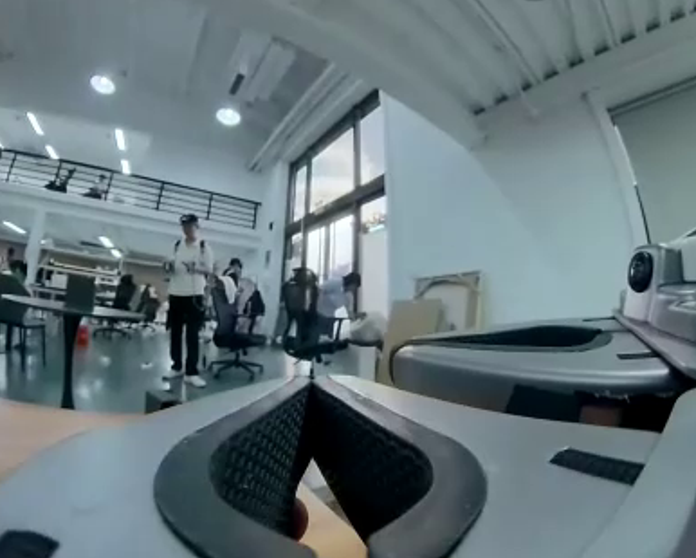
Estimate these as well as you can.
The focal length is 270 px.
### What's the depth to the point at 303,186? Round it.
5.6 m

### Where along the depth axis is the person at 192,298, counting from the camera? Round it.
2.5 m

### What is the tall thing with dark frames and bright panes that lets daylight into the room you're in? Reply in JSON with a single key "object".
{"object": "window"}

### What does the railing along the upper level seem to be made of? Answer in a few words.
Black-painted metal

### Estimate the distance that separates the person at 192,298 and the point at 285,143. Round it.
4.6 m

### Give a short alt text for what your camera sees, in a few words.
Gripper view of a bright, high-ceilinged workspace

